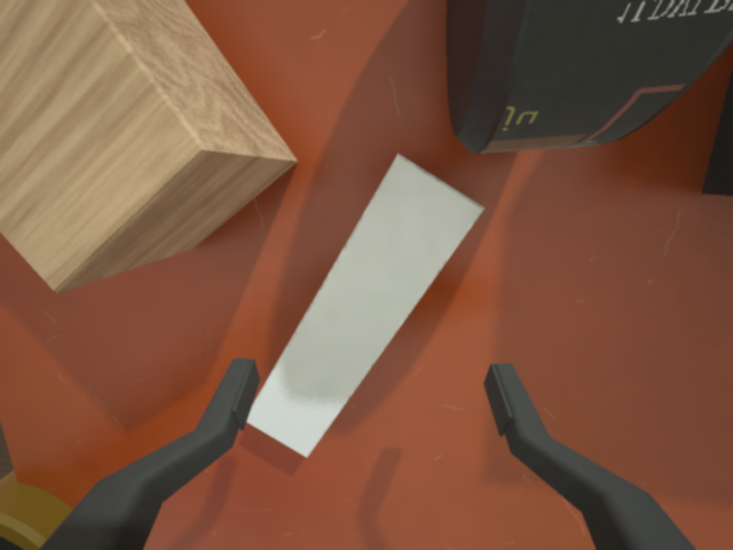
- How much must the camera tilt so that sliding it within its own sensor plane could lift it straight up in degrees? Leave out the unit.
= 71
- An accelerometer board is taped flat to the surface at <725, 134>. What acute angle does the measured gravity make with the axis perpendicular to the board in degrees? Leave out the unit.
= 90
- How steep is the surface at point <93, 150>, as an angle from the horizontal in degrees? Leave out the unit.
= 0
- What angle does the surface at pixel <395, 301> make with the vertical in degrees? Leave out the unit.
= 90
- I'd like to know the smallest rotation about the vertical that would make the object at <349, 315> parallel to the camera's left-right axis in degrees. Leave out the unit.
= 59
